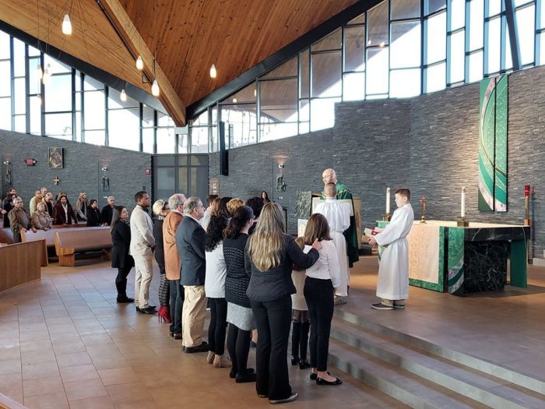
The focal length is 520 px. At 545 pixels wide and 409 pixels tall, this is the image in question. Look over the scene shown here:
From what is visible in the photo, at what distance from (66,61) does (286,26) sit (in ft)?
27.7

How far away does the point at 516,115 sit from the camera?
1010 cm

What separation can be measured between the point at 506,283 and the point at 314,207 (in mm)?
2857

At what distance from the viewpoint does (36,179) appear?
2005 centimetres

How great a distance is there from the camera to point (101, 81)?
18.6 meters

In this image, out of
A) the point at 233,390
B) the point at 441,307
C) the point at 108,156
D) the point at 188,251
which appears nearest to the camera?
the point at 233,390

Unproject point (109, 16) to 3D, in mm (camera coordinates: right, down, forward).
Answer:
(-3297, -3793, 10609)

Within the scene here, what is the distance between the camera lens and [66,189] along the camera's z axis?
19766mm

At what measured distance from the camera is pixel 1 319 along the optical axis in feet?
21.6

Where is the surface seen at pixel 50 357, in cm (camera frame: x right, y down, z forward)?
(-217, 149, 511)

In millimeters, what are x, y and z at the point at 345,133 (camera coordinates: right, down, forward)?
(1909, -1858, 13766)

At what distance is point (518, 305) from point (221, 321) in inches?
139

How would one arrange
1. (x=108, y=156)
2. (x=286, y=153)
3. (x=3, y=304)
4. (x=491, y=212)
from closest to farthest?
(x=3, y=304)
(x=491, y=212)
(x=286, y=153)
(x=108, y=156)

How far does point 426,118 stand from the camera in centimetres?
1241

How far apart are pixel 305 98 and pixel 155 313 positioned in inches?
397

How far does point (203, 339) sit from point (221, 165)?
40.4 ft

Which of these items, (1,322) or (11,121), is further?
(11,121)

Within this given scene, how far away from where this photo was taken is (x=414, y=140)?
12.8 metres

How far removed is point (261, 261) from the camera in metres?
3.80

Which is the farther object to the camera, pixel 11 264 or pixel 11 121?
pixel 11 121

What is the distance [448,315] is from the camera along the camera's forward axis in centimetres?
561

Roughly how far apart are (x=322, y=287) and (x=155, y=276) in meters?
6.14

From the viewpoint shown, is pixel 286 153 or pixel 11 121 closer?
pixel 286 153
